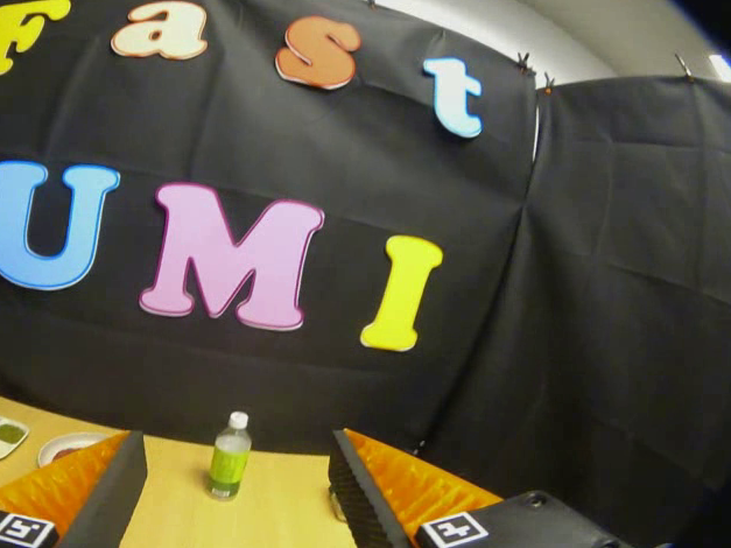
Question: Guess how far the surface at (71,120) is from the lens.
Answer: Around 587 millimetres.

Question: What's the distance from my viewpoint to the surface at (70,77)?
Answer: Around 571 millimetres.

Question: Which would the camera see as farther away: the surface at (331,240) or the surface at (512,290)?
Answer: The surface at (512,290).

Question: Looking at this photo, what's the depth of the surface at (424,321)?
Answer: Around 934 millimetres.

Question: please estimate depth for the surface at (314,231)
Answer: Around 807 millimetres.

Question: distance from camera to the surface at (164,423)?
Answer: Around 723 millimetres.

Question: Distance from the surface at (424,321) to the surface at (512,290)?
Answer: Around 280 millimetres.

